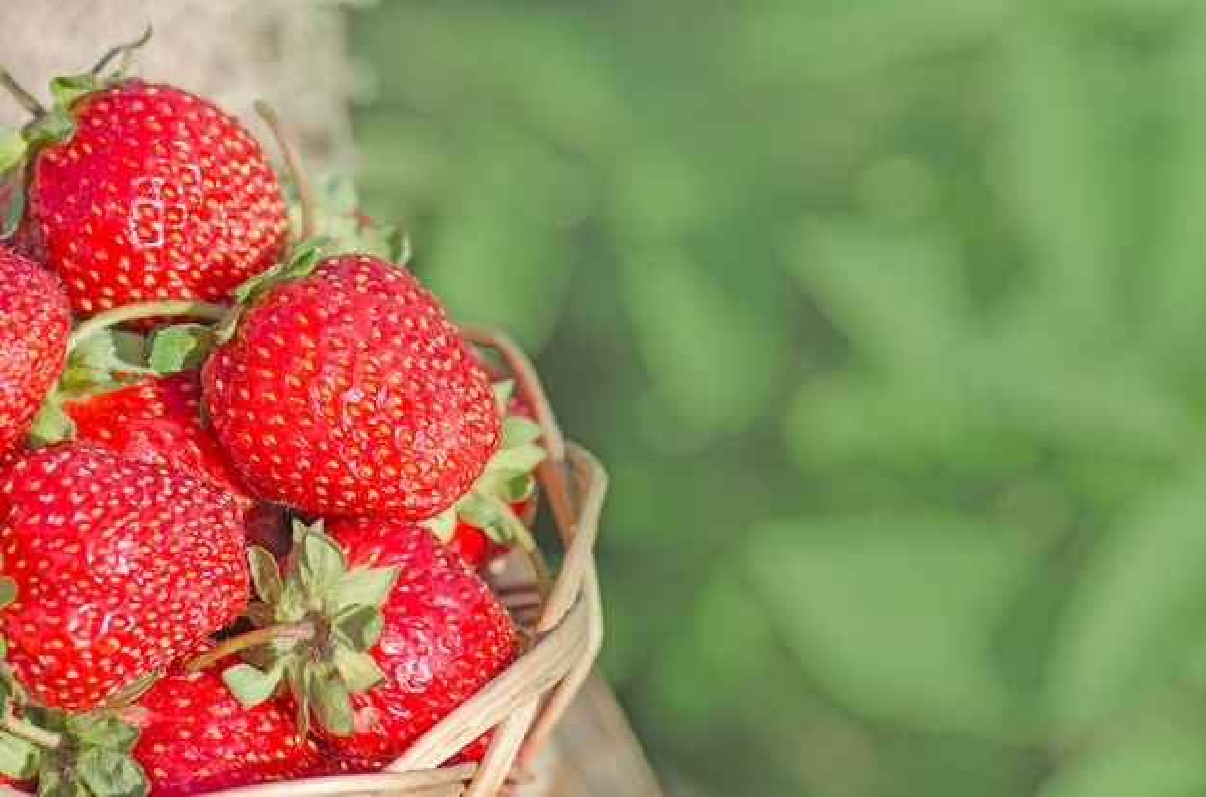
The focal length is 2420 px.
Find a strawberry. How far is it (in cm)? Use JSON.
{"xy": [349, 393], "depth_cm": 31.3}
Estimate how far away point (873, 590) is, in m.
0.436
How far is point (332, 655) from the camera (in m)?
0.304
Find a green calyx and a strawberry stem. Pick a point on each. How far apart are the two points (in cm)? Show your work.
Green calyx: pixel (311, 630), depth ≈ 30.5 cm
Strawberry stem: pixel (143, 312), depth ≈ 32.1 cm
Difference in the image plane ≈ 4.7 cm
Depth difference = 32.1 − 30.5 = 1.6 cm
Distance = √(difference in the image plane² + depth difference²) = √(4.7² + 1.6²) = 5.0 cm
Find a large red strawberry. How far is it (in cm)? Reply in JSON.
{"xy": [372, 634], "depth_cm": 30.0}
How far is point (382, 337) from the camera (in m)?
0.316
